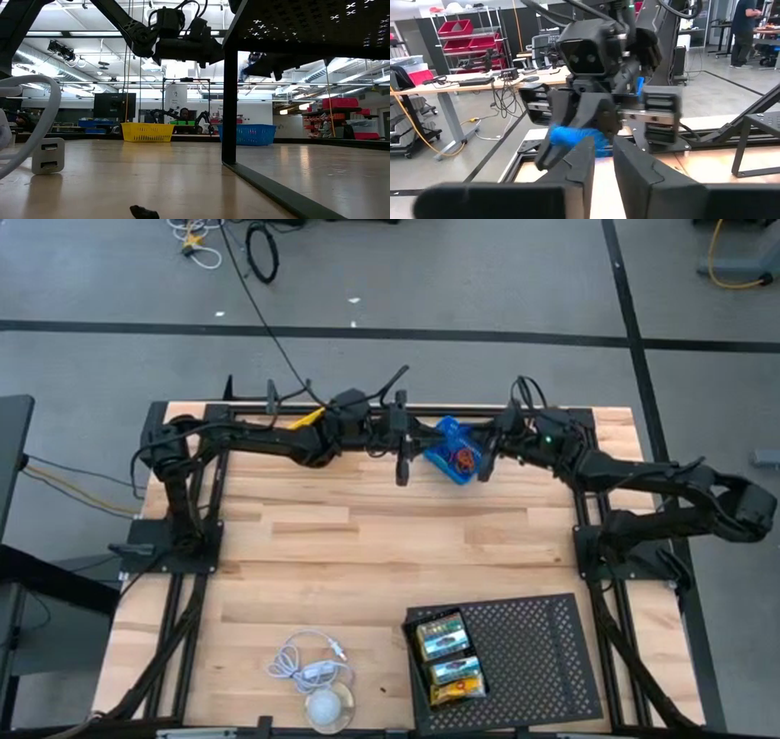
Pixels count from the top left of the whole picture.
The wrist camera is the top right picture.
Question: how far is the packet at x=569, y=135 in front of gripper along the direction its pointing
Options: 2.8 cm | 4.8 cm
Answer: 4.8 cm

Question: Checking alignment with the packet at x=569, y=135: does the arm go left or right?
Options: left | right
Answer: left

